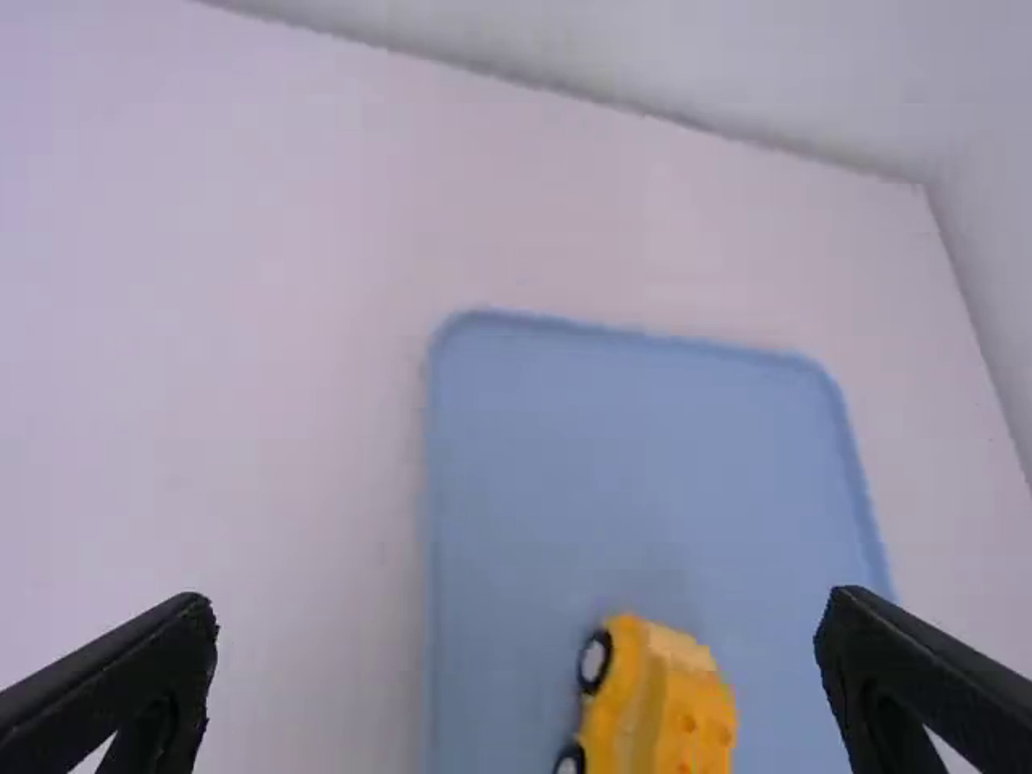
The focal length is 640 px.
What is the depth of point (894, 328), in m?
0.478
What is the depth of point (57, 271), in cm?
28.5
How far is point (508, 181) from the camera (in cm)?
40.0
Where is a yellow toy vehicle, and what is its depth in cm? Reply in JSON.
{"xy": [657, 710], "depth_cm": 24.3}
